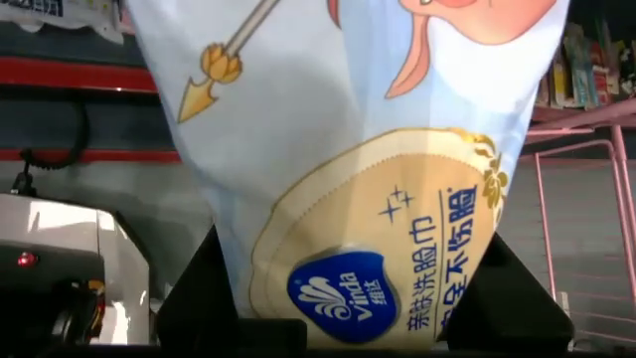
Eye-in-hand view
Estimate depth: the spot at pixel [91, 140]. 31.6 in
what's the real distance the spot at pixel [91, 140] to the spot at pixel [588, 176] 74.2 in
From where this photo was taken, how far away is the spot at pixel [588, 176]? 56.6 in
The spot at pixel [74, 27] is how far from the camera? 17.5 in
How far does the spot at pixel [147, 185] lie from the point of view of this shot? 34.5 in
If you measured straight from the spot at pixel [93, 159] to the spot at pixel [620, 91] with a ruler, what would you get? 56.4 in
